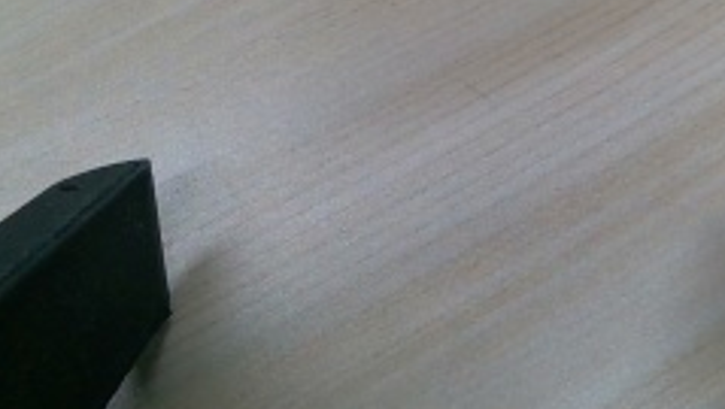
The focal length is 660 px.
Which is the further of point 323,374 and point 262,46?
point 262,46

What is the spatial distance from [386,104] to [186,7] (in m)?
0.044

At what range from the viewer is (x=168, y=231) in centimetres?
10.9

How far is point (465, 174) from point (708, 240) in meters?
0.040

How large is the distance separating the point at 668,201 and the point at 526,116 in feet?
0.089

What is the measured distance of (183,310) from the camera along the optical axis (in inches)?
4.12

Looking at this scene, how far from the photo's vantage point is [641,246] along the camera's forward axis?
101 millimetres

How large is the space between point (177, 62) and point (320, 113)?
1.13 inches

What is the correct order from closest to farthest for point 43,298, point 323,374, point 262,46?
point 43,298
point 323,374
point 262,46

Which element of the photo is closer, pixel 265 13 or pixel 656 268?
pixel 656 268

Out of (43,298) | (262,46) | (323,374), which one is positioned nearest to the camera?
(43,298)

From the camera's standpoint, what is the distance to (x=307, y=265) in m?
0.105

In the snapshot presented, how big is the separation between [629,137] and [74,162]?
94 millimetres

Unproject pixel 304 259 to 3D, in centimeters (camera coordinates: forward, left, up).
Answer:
(10.5, 0.9, -0.8)

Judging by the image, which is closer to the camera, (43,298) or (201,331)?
(43,298)

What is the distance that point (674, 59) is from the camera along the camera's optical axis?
0.112 metres

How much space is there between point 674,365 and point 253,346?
62mm

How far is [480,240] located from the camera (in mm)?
104

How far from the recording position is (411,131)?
11.2 centimetres

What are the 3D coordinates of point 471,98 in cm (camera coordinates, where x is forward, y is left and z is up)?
(11.3, -1.9, 1.9)

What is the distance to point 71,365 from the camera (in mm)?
74

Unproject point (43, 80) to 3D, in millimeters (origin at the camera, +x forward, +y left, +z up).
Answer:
(122, 57, 23)

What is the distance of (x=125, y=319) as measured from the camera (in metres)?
0.083
